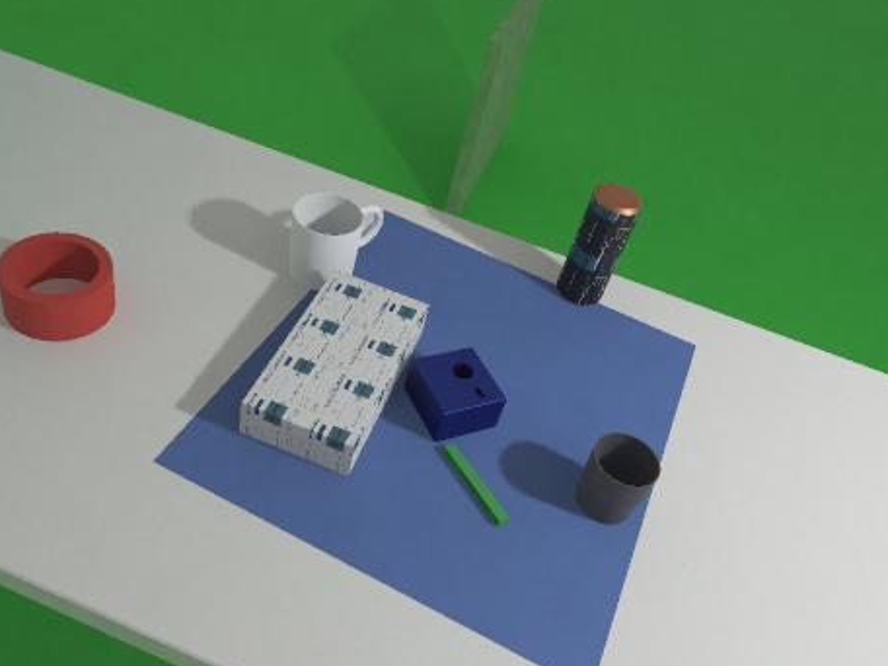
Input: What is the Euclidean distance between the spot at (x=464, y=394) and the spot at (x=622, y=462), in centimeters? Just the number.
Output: 15.4
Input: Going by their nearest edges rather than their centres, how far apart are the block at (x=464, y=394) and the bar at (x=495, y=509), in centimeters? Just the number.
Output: 1.0
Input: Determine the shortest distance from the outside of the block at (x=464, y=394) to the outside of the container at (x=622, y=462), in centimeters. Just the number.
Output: 8.9
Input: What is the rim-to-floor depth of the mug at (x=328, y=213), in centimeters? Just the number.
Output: 6.8
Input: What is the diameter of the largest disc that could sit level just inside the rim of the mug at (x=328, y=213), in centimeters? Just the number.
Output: 7.0
